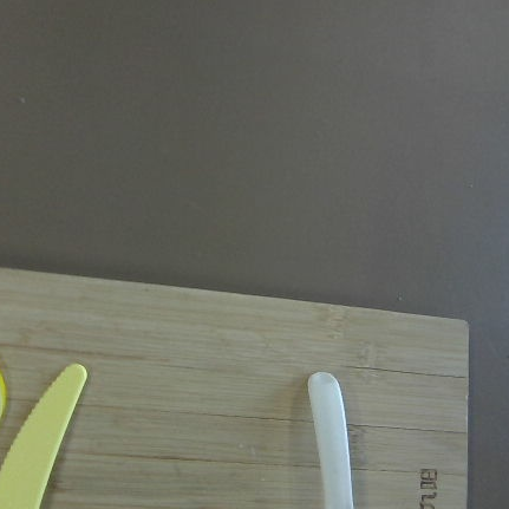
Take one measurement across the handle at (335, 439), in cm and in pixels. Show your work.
Physical size ≈ 1.5 cm
Endpoints: (317, 443), (346, 438)
Size in the image = √((346 - 317)² + (443 - 438)²) = 29 px
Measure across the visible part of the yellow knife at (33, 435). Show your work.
Physical size ≈ 2.0 cm
Endpoints: (19, 431), (59, 445)
Size in the image = √((59 - 19)² + (445 - 431)²) = 42 px
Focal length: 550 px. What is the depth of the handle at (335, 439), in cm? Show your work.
Distance = focal length · physical size / size in the image = 550 · 1.5 / 29 = 28.4 cm
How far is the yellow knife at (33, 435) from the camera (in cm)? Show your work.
Distance = focal length · physical size / size in the image = 550 · 2.0 / 42 = 26.2 cm
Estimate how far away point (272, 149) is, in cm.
34.2
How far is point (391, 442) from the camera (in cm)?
30.5
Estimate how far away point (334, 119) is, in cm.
35.7
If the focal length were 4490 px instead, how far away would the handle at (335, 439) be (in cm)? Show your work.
Distance = focal length · physical size / size in the image = 4490 · 1.5 / 29 = 232.2 cm
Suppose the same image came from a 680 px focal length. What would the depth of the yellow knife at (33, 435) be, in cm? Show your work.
Distance = focal length · physical size / size in the image = 680 · 2.0 / 42 = 32.4 cm
